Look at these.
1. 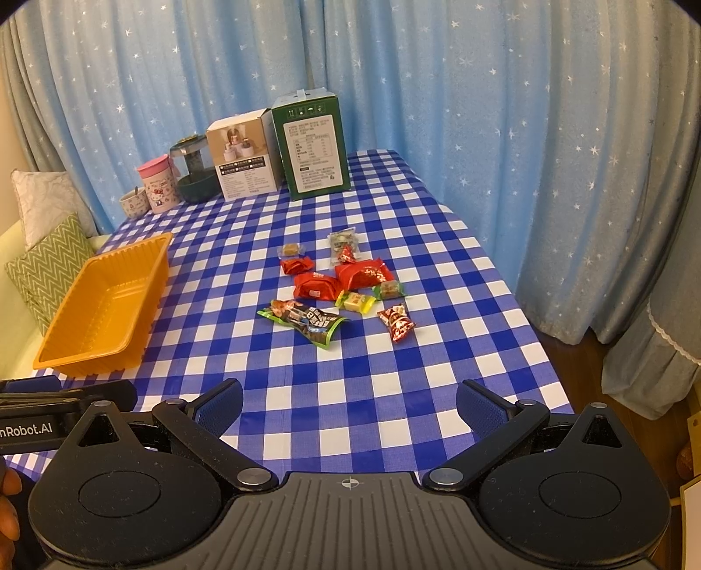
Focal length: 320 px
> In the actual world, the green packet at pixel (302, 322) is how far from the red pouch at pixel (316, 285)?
Close to 2.4 inches.
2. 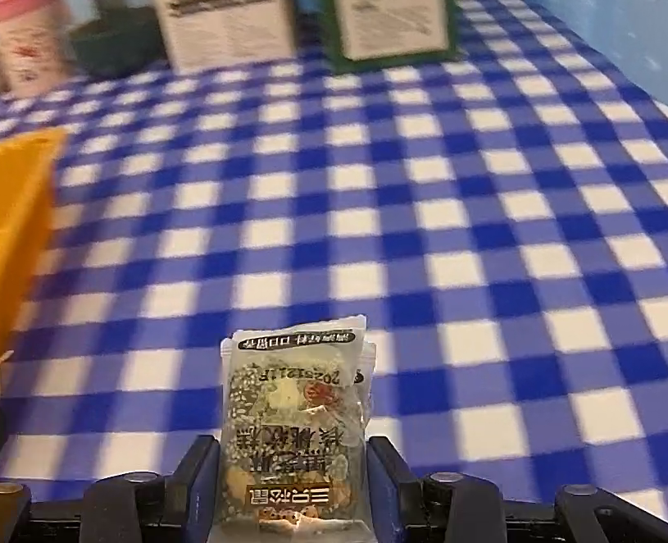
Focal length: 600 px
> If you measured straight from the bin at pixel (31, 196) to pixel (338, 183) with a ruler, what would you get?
roughly 8.1 inches
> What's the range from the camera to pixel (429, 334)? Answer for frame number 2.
Close to 12.2 inches.
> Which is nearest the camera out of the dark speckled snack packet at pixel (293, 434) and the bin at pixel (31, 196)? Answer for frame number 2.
That would be the dark speckled snack packet.
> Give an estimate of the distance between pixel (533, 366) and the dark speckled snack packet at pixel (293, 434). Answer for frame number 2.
7.1 inches or so.
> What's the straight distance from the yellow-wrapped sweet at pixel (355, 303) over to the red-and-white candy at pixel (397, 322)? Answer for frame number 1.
Approximately 2.5 inches.
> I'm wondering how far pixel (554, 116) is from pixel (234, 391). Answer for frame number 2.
About 15.6 inches, straight-line.
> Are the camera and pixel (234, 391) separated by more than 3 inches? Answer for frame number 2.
yes
